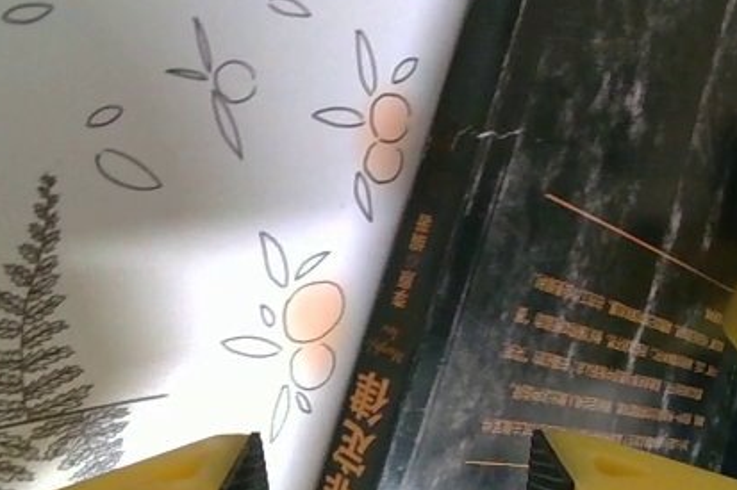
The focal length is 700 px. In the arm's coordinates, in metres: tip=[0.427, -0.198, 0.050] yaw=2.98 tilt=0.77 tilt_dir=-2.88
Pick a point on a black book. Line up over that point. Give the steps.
Black book: pixel (655, 13)
Where the gripper would land: (271, 391)
Offset right in the picture ≈ 0.088 m
Offset up in the picture ≈ 0.066 m
Picture right, in the arm's axes = (cos(yaw), sin(yaw)) = (cos(2.98), sin(2.98)) = (-0.987, 0.161)
Picture up, in the arm's axes = (-sin(yaw), cos(yaw)) = (-0.161, -0.987)
Move = offset right × picture right + offset up × picture up = 0.088 × (-0.987, 0.161) + 0.066 × (-0.161, -0.987) = (-0.097, -0.051) m
Goal = tip + move = (0.427, -0.198) + (-0.097, -0.051) = (0.330, -0.249) m
Distance to move = √((-0.097)² + (-0.051)²) = 0.110 m
Lined up before moving (within 0.02 m)? 0.110 ≥ 0.02, so no
